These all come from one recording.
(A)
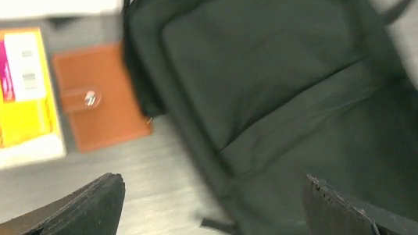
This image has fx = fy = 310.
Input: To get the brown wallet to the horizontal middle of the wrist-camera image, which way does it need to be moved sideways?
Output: right
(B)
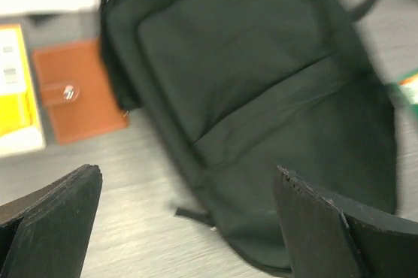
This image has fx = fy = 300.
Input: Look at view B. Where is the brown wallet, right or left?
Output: left
